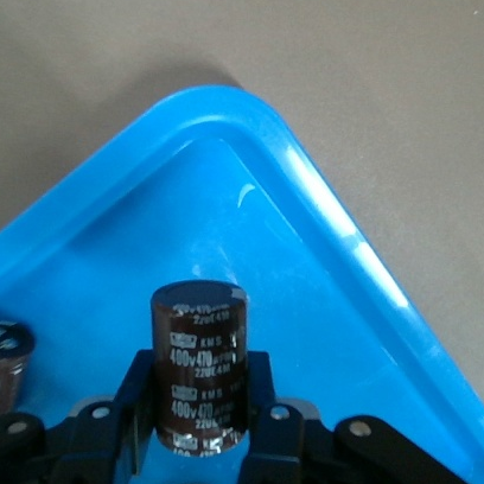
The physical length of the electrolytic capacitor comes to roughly 5cm.
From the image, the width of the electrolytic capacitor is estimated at 3cm.
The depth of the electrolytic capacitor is 13cm.
